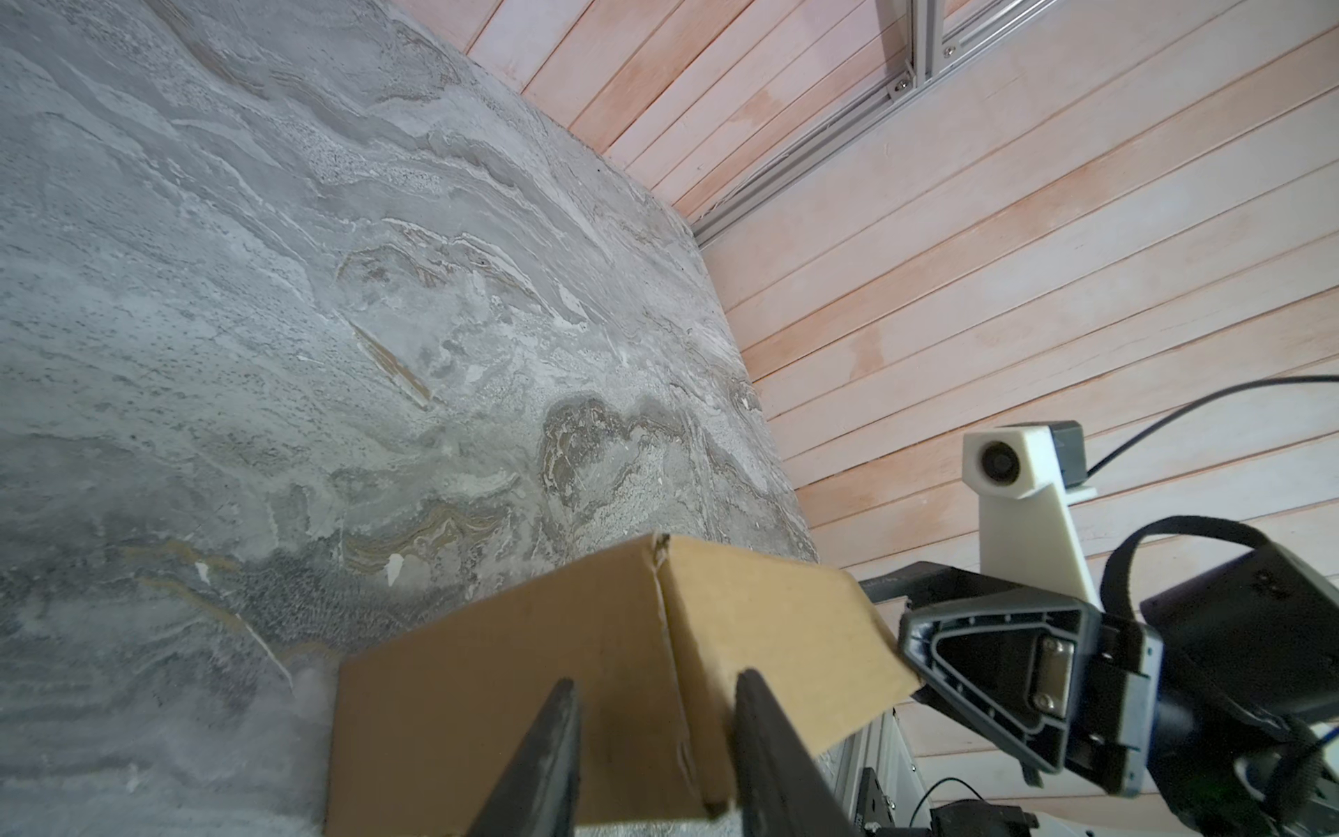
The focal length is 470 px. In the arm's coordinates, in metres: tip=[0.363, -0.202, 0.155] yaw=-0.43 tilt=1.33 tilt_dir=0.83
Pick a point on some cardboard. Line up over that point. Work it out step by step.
Cardboard: at (662, 614)
Going straight down, the gripper lands at: (658, 693)
Error right in the image: about -0.004 m
Error up in the image: about 0.013 m
Image right, in the arm's axes = (cos(yaw), sin(yaw)) = (cos(-0.43), sin(-0.43)) = (0.909, -0.417)
Image up, in the arm's axes = (-sin(yaw), cos(yaw)) = (0.417, 0.909)
Move = error right * image right + error up * image up = -0.004 * (0.909, -0.417) + 0.013 * (0.417, 0.909) = (0.002, 0.013) m
Target = tip + move = (0.363, -0.202) + (0.002, 0.013) = (0.365, -0.189) m
Length of the move = sqrt(0.002^2 + 0.013^2) = 0.013 m
Already lined up (within 0.02 m)? 0.013 < 0.02, so yes
